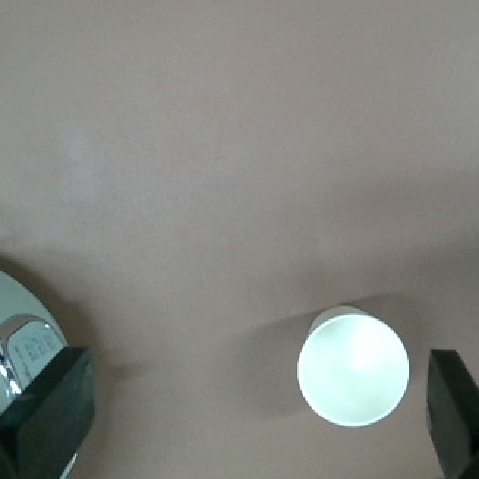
width (the cup at (355, 358)):
76 millimeters
depth to the cup at (355, 358):
395 millimeters
